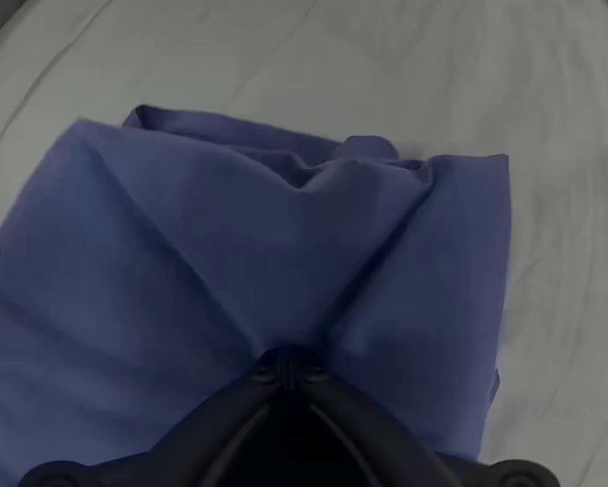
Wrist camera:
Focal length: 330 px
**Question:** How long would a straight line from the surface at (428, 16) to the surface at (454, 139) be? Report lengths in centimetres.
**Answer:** 8.8 cm

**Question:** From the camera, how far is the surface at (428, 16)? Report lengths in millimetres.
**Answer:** 149 mm

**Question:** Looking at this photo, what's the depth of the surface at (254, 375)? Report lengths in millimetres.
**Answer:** 91 mm

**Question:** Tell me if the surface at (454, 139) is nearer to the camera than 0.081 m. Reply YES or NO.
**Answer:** NO

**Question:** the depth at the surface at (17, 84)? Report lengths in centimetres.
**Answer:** 23.4 cm

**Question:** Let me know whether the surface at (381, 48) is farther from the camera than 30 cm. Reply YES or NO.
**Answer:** NO

